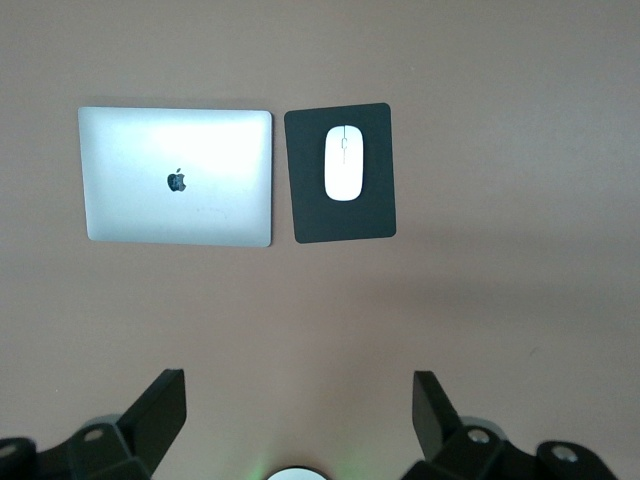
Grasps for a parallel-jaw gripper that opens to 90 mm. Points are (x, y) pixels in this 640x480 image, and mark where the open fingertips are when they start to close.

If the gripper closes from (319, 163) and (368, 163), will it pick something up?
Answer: Yes

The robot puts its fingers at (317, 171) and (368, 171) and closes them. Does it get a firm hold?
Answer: Yes

